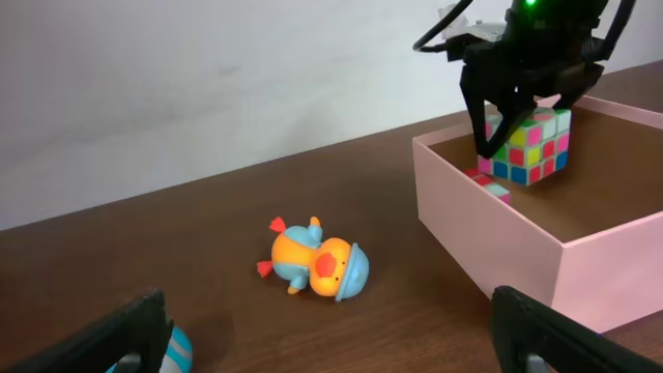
Please determine the vector pointing from the gripper's fingertips to the yellow toy, with components in m along the camera axes (x right, y down, z forward). (-0.003, 0.033, 0.195)
